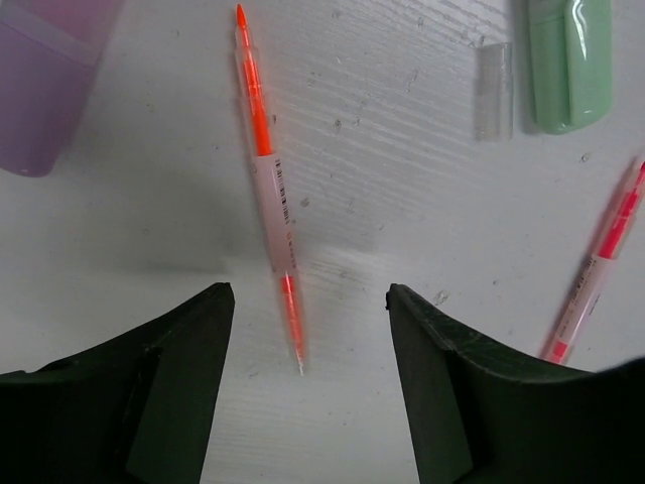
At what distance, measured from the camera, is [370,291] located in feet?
0.57

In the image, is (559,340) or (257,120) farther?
(559,340)

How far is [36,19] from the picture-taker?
0.11 m

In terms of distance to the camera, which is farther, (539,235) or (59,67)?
(539,235)

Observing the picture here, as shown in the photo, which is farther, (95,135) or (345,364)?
(345,364)

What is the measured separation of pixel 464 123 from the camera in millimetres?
146

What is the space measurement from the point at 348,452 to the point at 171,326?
0.16m

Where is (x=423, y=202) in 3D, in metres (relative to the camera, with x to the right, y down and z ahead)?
(0.039, -0.018, 0.158)

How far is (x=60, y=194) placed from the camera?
0.14m

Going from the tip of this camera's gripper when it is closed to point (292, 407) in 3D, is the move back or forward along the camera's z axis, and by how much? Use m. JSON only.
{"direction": "forward", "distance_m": 0.047}

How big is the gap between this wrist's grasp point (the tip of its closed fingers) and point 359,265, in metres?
0.03

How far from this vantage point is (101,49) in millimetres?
118

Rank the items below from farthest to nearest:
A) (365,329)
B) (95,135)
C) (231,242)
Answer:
(365,329) → (231,242) → (95,135)

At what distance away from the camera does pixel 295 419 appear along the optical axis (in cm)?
20.1

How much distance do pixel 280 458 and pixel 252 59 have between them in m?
0.19

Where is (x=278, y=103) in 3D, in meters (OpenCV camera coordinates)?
(-0.016, -0.049, 0.134)

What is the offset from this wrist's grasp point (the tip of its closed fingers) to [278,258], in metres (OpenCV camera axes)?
(-0.013, -0.012, 0.009)

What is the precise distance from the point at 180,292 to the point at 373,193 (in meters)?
0.09

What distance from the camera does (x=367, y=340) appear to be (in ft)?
0.60

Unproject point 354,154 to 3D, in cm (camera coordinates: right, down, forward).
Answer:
(1.1, -3.4, 14.6)

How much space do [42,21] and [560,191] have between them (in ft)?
0.62

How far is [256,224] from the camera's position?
0.15 metres

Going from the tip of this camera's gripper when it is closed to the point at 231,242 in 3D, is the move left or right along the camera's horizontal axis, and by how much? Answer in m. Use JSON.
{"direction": "left", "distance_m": 0.031}

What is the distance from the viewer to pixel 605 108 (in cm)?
13.8

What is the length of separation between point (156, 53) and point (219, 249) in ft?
0.23

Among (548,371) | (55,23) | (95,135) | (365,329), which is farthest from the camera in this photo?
(365,329)

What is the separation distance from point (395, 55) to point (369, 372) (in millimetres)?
140
